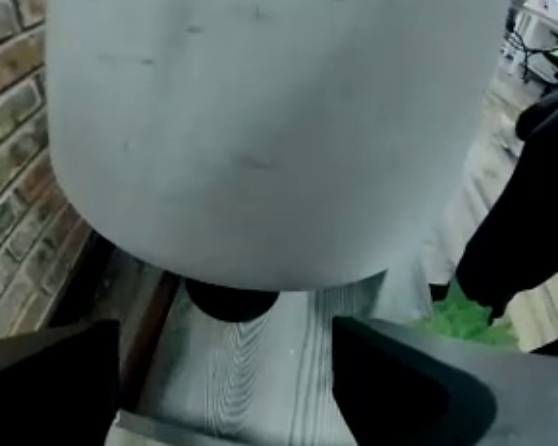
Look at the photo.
Input: At what distance from the camera does point (x=267, y=375) appear?
Output: 0.253 m.
Input: Tell me the distance between the camera and point (x=250, y=387).
Output: 0.244 m.
Input: From where the camera stands, is point (x=300, y=427) or point (x=389, y=292) closer?
Output: Point (x=300, y=427).
Input: Is point (x=209, y=342) less than 0.1 m from the camera?
Output: No.
Input: What's the distance to point (x=452, y=323) from the camera position?
Output: 0.224 m.
Input: In this picture, how far from the camera is point (x=109, y=269)?
Output: 0.627 m.
Input: Distance from point (x=452, y=323) to point (x=209, y=342)?
Output: 0.207 m.
